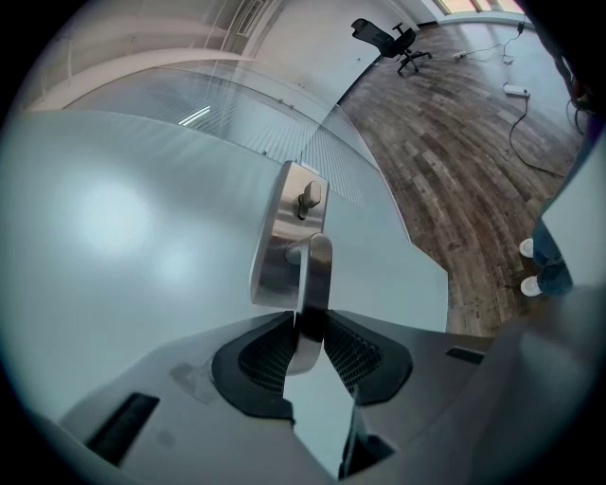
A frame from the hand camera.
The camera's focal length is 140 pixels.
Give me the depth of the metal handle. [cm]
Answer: About 9.4 centimeters from the camera.
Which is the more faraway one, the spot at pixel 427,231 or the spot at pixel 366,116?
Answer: Farther: the spot at pixel 366,116
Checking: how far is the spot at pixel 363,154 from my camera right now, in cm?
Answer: Approximately 125.6 centimeters.
